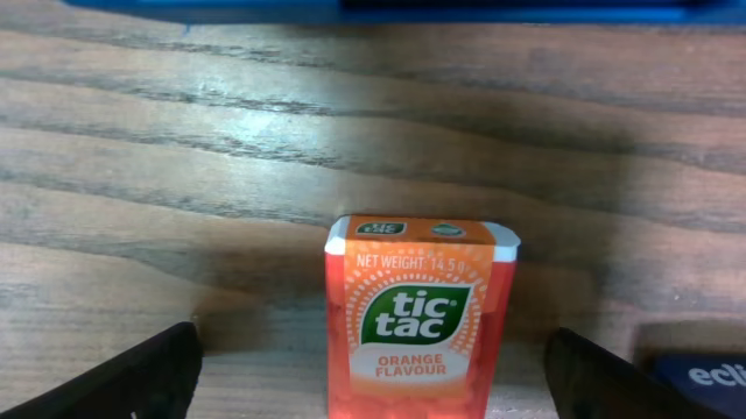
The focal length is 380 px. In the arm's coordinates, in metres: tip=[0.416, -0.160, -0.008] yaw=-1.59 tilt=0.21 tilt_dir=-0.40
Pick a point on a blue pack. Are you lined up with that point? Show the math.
Blue pack: pixel (703, 375)
Where the gripper would land: (366, 350)
Error right in the image ≈ 0.081 m
Error up in the image ≈ -0.001 m
Image right, in the arm's axes = (cos(yaw), sin(yaw)) = (cos(-1.59), sin(-1.59)) = (-0.019, -1.000)
Image up, in the arm's axes = (-sin(yaw), cos(yaw)) = (1.000, -0.019)
Move = error right * image right + error up * image up = 0.081 * (-0.019, -1.000) + (-0.001) * (1.000, -0.019) = (-0.003, -0.081) m
New position = tip + move = (0.416, -0.160) + (-0.003, -0.081) = (0.413, -0.241) m
Length of the move = sqrt((-0.003)^2 + (-0.081)^2) = 0.081 m
Lined up (within 0.02 m)? 0.081 >= 0.02, so no
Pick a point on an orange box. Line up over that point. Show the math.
Orange box: pixel (421, 314)
Where the gripper would land: (366, 350)
Error right in the image ≈ 0.012 m
Error up in the image ≈ 0.018 m
Image right, in the arm's axes = (cos(yaw), sin(yaw)) = (cos(-1.59), sin(-1.59)) = (-0.019, -1.000)
Image up, in the arm's axes = (-sin(yaw), cos(yaw)) = (1.000, -0.019)
Move = error right * image right + error up * image up = 0.012 * (-0.019, -1.000) + 0.018 * (1.000, -0.019) = (0.018, -0.012) m
New position = tip + move = (0.416, -0.160) + (0.018, -0.012) = (0.434, -0.172) m
Length of the move = sqrt(0.018^2 + (-0.012)^2) = 0.022 m
Lined up before the move (within 0.02 m)? 0.022 >= 0.02, so no
